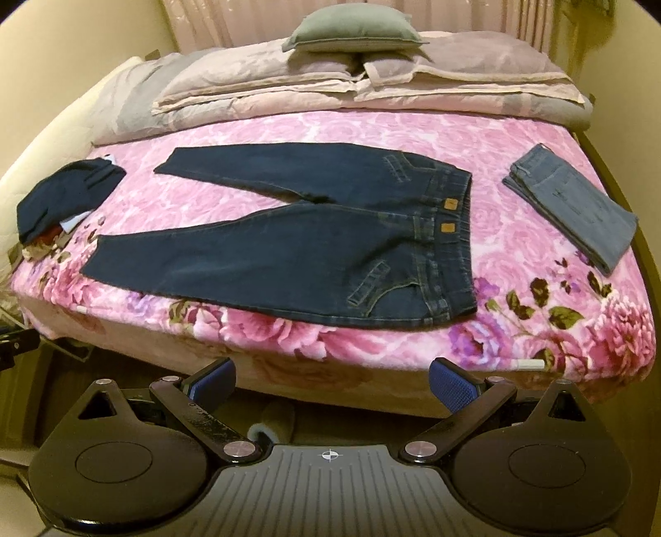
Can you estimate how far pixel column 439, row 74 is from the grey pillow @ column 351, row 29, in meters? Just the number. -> 0.280
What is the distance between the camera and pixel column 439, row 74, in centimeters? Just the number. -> 67.5
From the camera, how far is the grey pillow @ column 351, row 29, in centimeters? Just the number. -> 64.5
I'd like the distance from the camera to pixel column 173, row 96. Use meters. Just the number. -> 0.840
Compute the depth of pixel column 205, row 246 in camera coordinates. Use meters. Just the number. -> 0.589
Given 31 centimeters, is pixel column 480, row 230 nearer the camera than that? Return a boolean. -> False
